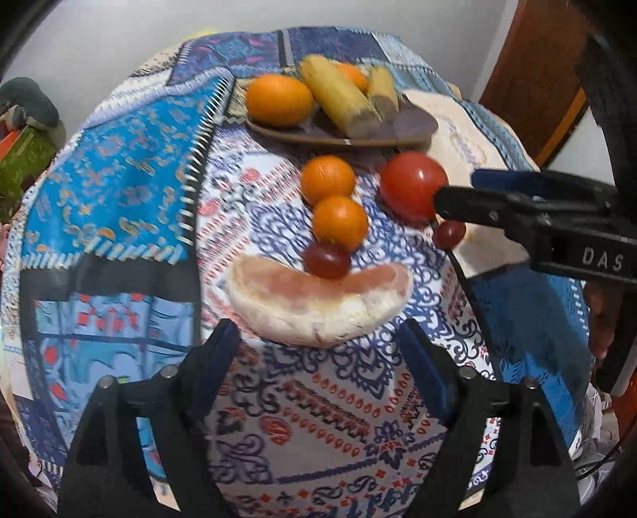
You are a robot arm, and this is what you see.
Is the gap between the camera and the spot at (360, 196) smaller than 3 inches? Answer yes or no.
no

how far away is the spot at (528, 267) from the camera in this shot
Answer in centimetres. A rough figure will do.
It's about 16 centimetres away.

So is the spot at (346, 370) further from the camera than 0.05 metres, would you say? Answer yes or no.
yes

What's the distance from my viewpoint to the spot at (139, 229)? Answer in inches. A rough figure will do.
Looks like 6 inches.

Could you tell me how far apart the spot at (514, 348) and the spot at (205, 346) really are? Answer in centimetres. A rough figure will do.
I'd say 18 centimetres.

